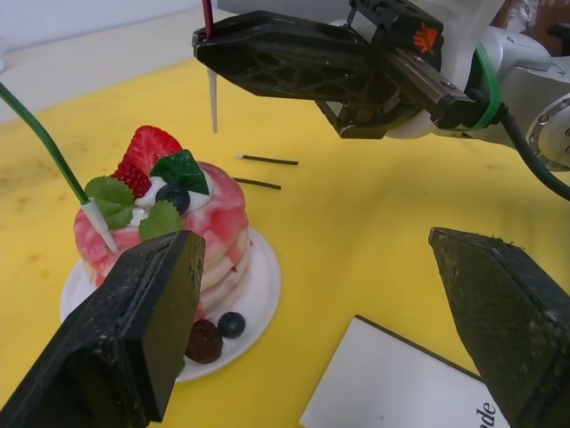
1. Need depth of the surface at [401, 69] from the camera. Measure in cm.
13.6 cm
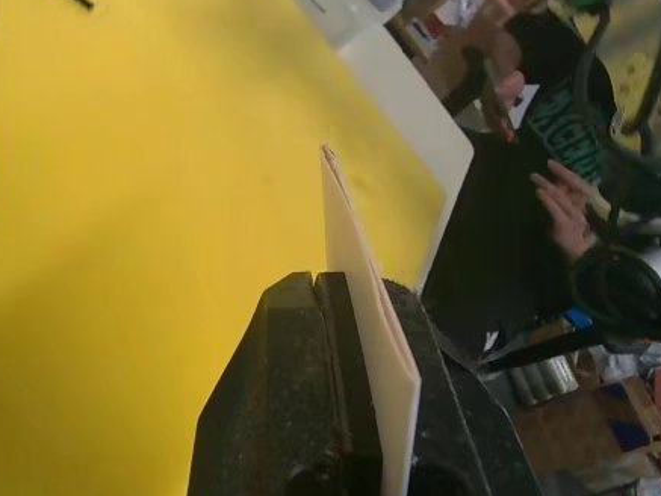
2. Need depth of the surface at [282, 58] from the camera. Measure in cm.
36.3 cm
